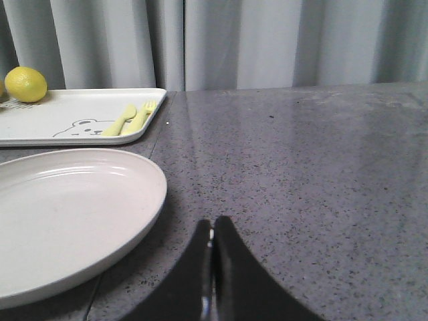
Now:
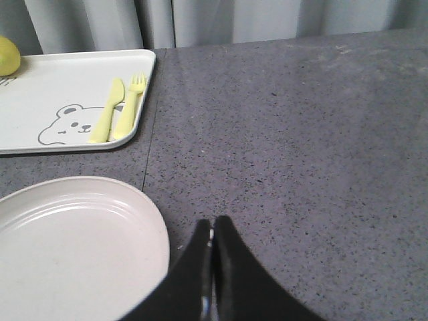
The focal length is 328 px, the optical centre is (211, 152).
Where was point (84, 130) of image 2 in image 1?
[96, 133]
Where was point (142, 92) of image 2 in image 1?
[151, 112]
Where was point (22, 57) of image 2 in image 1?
[48, 90]
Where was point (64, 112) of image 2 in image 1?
[79, 123]
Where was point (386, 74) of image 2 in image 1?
[374, 107]
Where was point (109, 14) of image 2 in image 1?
[129, 59]
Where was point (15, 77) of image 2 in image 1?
[38, 104]
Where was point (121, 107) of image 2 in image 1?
[131, 121]
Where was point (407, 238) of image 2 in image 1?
[399, 201]
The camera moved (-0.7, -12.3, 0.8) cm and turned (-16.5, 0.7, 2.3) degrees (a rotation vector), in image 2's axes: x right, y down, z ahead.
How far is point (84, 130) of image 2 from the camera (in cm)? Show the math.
Same point in image 1: (96, 133)
Lens distortion: small
Corrected for the turn = (96, 133) rotated by (16.5, -0.7, -2.3) degrees = (82, 39)
Shift in y = 39 − 130 = -91 px
Pixels from centre = 39 − 152 = -113 px
Depth = (focal length × move down − pixels from centre × move ahead) / shift = (328 × (-12.3) − (-113) × 0.8) / (-91) = (-4034.4 − (-90.4)) / (-91) = -3944 / (-91) = 43.3 cm
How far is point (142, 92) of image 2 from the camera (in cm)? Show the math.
Same point in image 1: (151, 112)
Lens distortion: small
Corrected for the turn = (151, 112) rotated by (16.5, -0.7, -2.3) degrees = (138, 12)
Shift in y = 12 − 92 = -80 px
Pixels from centre = 12 − 152 = -140 px
Depth = (focal length × move down − pixels from centre × move ahead) / shift = (328 × (-12.3) − (-140) × 0.8) / (-80) = (-4034.4 − (-112)) / (-80) = -3922.4 / (-80) = 49.0 cm
